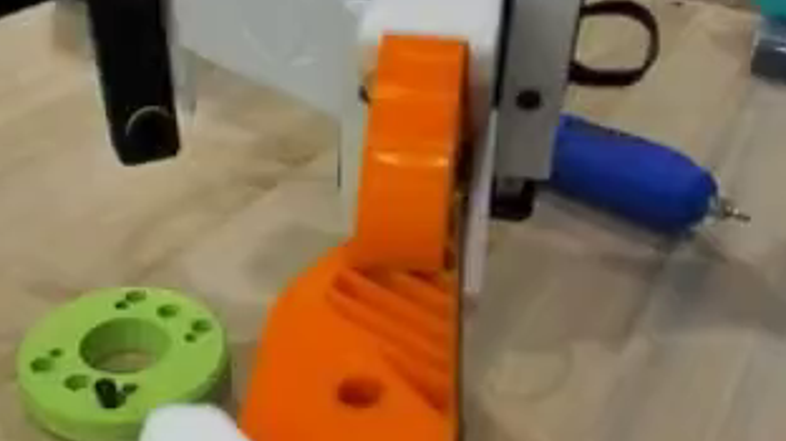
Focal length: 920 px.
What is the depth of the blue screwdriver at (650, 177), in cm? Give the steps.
Actual size ≈ 4.8 cm
Endpoints: (635, 224), (661, 145)
Size in the image = √((661 − 635)² + (224 − 145)²) = 83 px
Depth = focal length × actual size / size in the image = 920 × 4.8 / 83 = 53.2 cm
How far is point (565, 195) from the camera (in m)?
0.573
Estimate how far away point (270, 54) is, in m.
0.310
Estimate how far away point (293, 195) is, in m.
0.549
